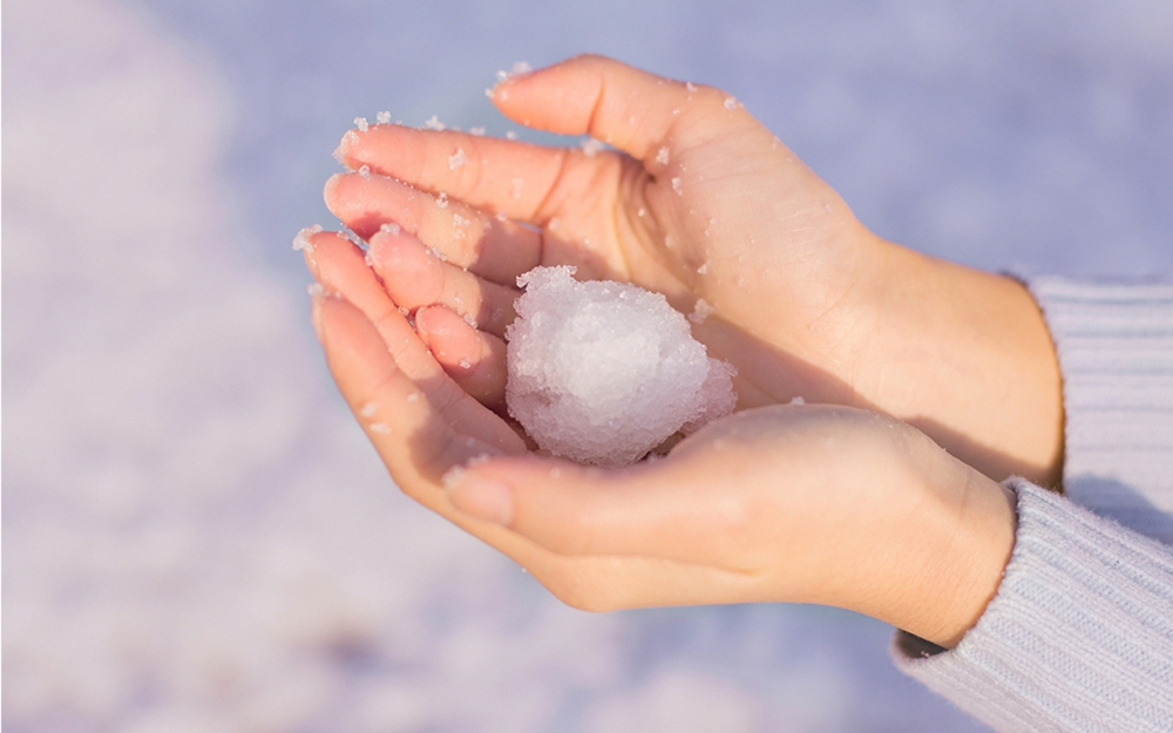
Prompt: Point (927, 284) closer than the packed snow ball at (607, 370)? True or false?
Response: False.

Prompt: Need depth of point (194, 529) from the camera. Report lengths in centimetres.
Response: Roughly 37.3 cm.

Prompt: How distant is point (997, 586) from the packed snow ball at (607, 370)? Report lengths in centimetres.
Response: Best guess: 9.7 cm.

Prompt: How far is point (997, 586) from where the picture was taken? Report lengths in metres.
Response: 0.238 m or so.

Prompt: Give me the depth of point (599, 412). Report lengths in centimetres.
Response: That's 24.9 cm.

